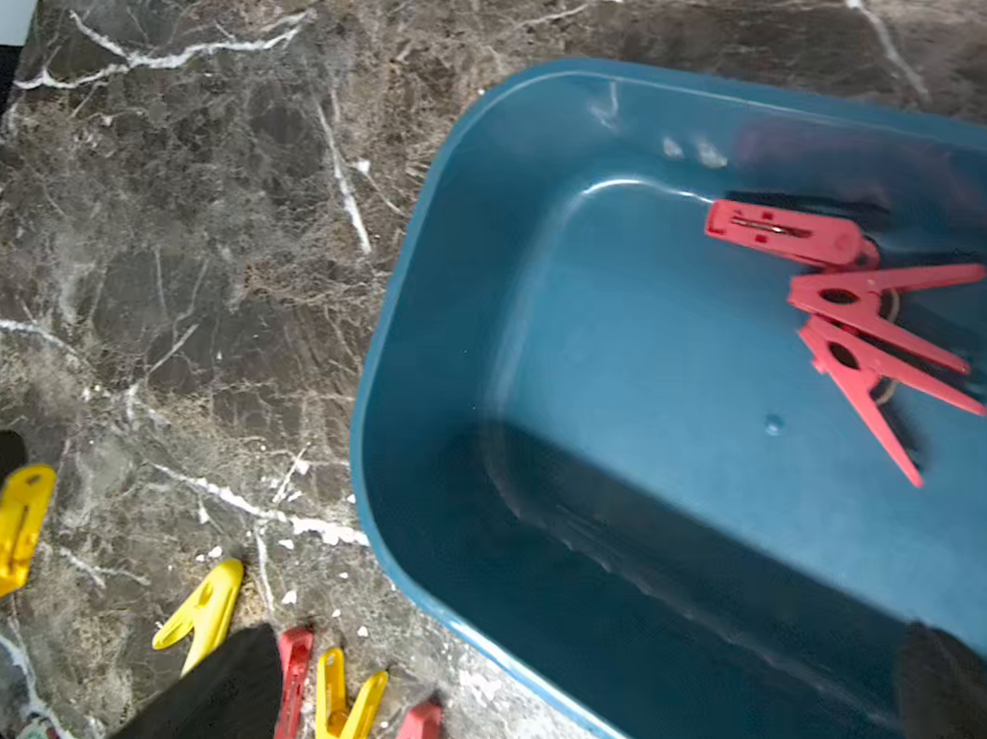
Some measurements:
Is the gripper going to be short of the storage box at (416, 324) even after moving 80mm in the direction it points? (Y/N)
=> Y
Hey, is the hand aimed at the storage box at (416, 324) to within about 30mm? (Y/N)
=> N
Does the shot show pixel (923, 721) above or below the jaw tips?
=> below
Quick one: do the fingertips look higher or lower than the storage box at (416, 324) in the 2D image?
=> lower
